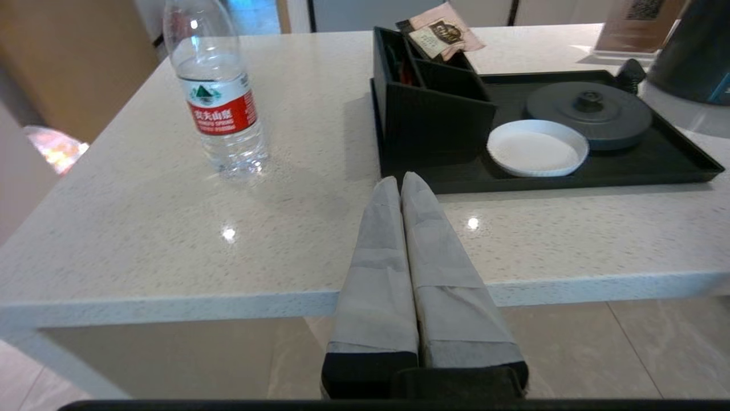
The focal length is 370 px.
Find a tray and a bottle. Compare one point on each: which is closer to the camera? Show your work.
Tray: pixel (656, 165), depth: about 41.0 cm
Bottle: pixel (220, 97), depth: about 30.4 cm
Depths: 30.4 < 41.0
Closer to the camera: bottle
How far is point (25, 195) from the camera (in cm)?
126.6
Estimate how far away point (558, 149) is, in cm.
41.6
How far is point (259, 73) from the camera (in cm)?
60.1
